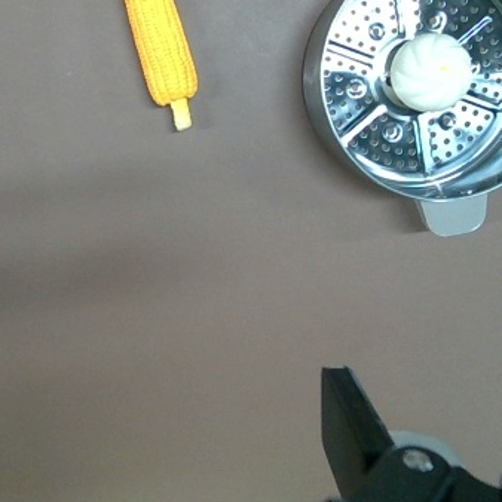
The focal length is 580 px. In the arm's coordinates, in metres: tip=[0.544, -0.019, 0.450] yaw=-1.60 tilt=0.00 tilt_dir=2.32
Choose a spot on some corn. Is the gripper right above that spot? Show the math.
Corn: pixel (167, 63)
Spot straight below the gripper: (179, 174)
Offset right in the picture ~ -0.009 m
Offset up in the picture ~ 0.114 m
Picture right, in the arm's axes = (cos(yaw), sin(yaw)) = (cos(-1.60), sin(-1.60)) = (-0.029, -1.000)
Picture up, in the arm's axes = (-sin(yaw), cos(yaw)) = (1.000, -0.029)
Move = offset right * picture right + offset up * picture up = -0.009 * (-0.029, -1.000) + 0.114 * (1.000, -0.029) = (0.114, 0.006) m
Target = tip + move = (0.544, -0.019) + (0.114, 0.006) = (0.658, -0.013) m
Distance to move = sqrt(0.114**2 + 0.006**2) = 0.114 m
Lined up (within 0.02 m)? 0.114 >= 0.02, so no
